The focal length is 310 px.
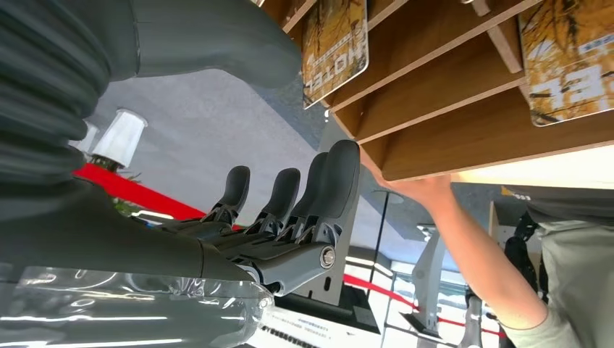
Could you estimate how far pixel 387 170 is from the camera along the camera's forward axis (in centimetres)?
19.4
